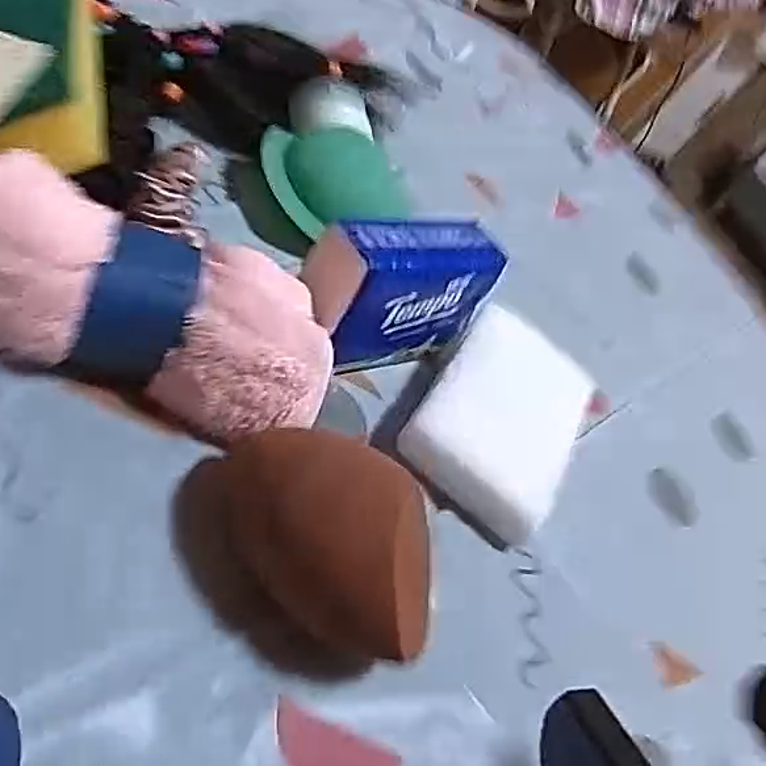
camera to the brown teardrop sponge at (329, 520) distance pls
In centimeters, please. About 20.6 cm
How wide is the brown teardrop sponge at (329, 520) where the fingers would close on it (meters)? About 0.054 m
